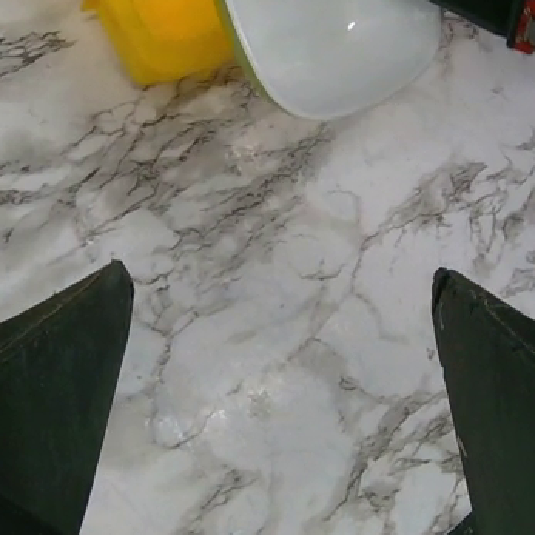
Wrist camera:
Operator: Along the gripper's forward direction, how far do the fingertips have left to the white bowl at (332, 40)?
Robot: Estimated 6.2 inches.
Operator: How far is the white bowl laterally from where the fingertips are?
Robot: Roughly 0.8 inches right.
